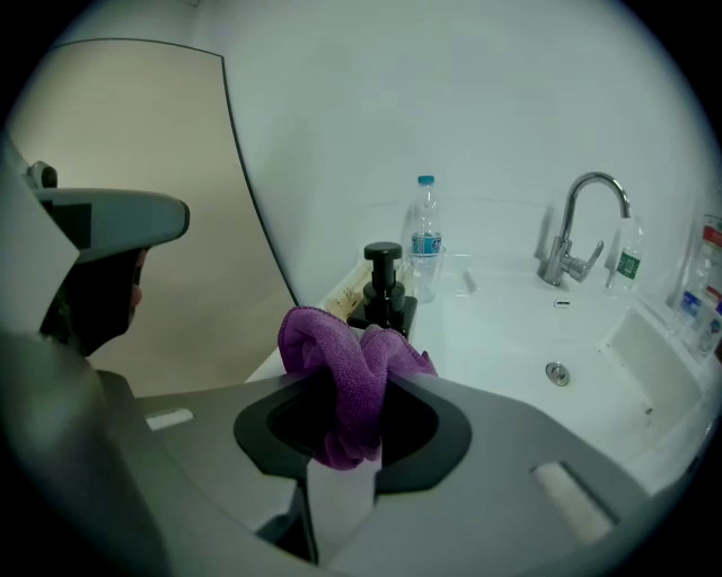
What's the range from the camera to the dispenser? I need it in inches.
6.8 inches

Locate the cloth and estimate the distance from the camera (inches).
column 344, row 373, 3.1 inches

